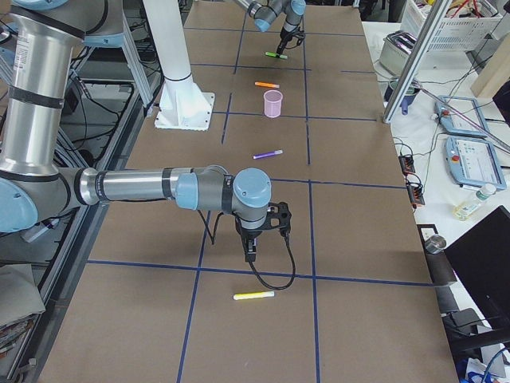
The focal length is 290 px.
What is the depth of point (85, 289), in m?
0.985
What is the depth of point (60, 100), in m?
0.587
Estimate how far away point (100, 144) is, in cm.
234.3
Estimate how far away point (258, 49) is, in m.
1.821
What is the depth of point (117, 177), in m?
0.720
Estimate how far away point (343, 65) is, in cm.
171.9
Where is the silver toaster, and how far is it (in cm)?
(397, 46), 177.0 cm
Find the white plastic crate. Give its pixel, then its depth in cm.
(465, 25), 184.4 cm
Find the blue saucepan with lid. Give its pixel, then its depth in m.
(413, 88), 1.625 m
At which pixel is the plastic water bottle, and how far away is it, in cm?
(471, 203), 118.1 cm
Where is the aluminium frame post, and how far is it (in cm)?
(421, 53), 113.0 cm
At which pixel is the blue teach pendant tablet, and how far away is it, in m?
(453, 112), 1.554 m
